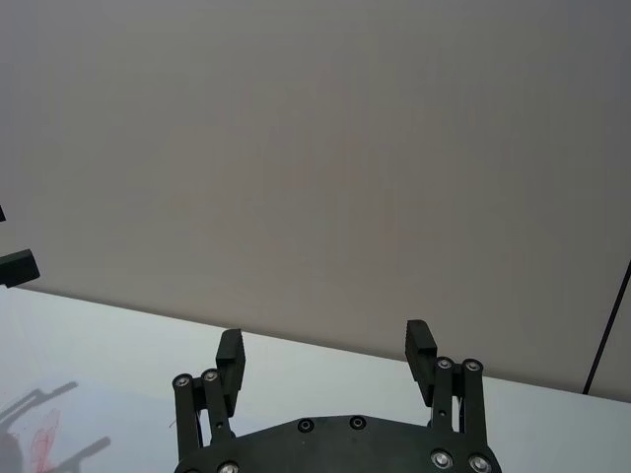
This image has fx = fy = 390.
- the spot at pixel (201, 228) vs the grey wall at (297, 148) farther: The spot at pixel (201, 228).
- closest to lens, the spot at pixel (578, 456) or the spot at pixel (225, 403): The spot at pixel (225, 403).
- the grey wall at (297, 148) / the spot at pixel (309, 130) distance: 2 centimeters.
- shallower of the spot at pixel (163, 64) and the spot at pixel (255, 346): The spot at pixel (163, 64).
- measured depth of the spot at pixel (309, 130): 37 centimeters.
